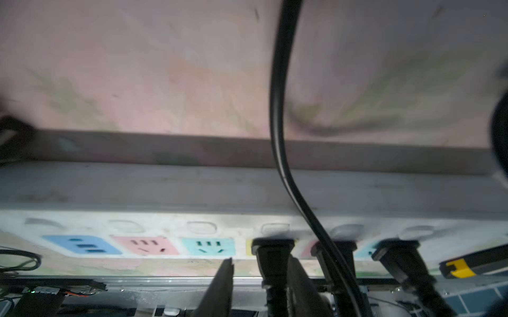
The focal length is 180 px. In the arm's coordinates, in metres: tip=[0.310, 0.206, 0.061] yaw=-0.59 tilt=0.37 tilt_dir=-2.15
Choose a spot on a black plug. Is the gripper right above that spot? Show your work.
Black plug: pixel (272, 250)
Going straight down, the gripper lands at: (256, 235)
Gap right in the picture ≈ 0.009 m
Gap up in the picture ≈ -0.011 m
Picture right, in the arm's axes = (cos(yaw), sin(yaw)) = (cos(-0.59), sin(-0.59)) = (0.831, -0.556)
Picture up, in the arm's axes = (-sin(yaw), cos(yaw)) = (0.556, 0.831)
Move = gap right × picture right + gap up × picture up = 0.009 × (0.831, -0.556) + (-0.011) × (0.556, 0.831) = (0.001, -0.014) m
Goal = tip + move = (0.310, 0.206) + (0.001, -0.014) = (0.311, 0.192) m
Length of the move = √(0.001² + (-0.014)²) = 0.014 m
Lined up (within 0.02 m)? 0.014 < 0.02, so yes
